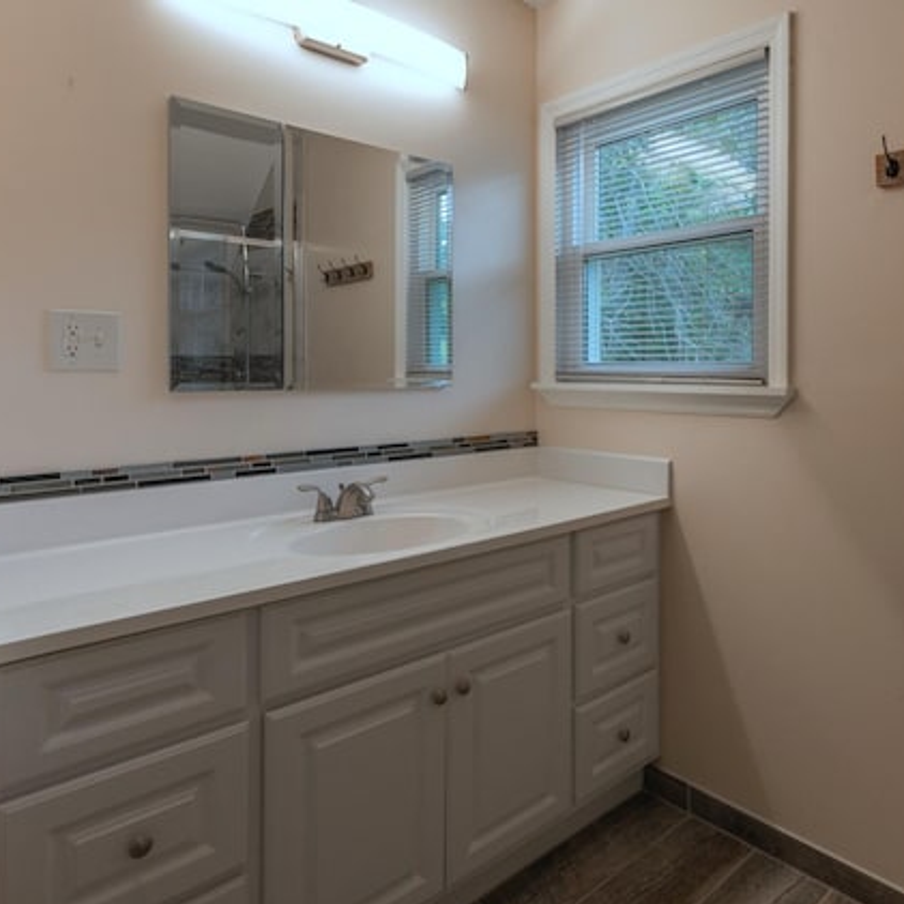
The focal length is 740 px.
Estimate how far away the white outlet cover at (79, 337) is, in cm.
147.8
